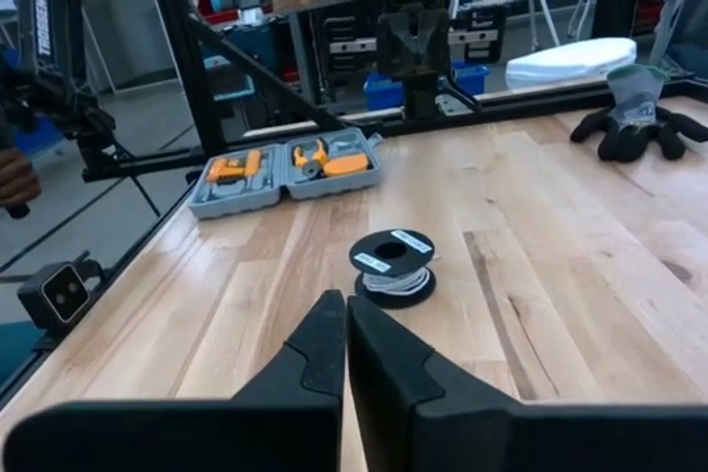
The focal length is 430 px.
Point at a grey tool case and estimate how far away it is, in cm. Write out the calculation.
Position in the image: (241, 194)
Edge pixels: (194, 190), (375, 154)
Span in pixels = sqrt((375 - 194)^2 + (190 - 154)^2) = 185 px
Actual span: about 25.3 cm
Distance from the camera = focal length * actual span / span in pixels = 430 * 25.3 / 185 = 58.8 cm
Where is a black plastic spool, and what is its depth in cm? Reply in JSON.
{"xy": [380, 244], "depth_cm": 34.9}
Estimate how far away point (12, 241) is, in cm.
269.4
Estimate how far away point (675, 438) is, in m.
0.036
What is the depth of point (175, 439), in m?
0.035
